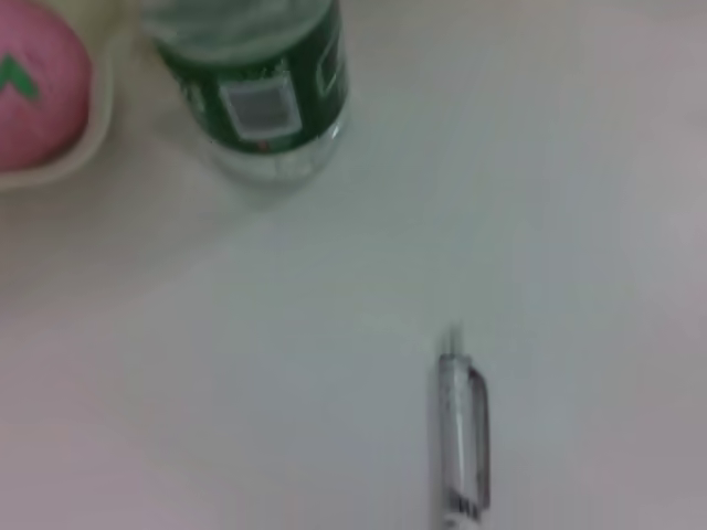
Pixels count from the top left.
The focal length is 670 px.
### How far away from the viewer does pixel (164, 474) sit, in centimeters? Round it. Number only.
23

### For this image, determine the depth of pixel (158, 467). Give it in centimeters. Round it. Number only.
23

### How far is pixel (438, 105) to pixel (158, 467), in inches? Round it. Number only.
7

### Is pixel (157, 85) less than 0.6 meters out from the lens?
Yes.

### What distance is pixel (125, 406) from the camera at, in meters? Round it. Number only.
0.24

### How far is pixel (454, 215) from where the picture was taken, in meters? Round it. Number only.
0.26

